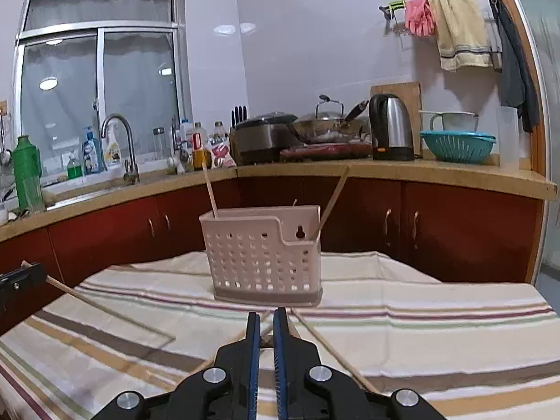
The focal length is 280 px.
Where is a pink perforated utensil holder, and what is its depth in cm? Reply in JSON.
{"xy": [262, 259], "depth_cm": 42.1}
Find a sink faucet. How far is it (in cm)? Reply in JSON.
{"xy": [131, 169], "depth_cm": 125.4}
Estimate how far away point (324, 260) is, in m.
0.62
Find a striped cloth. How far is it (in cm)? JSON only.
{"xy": [490, 353], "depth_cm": 24.8}
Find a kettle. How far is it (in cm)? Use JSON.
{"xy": [391, 132], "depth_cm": 76.4}
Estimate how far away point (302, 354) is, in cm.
9.0
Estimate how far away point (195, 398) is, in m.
0.07
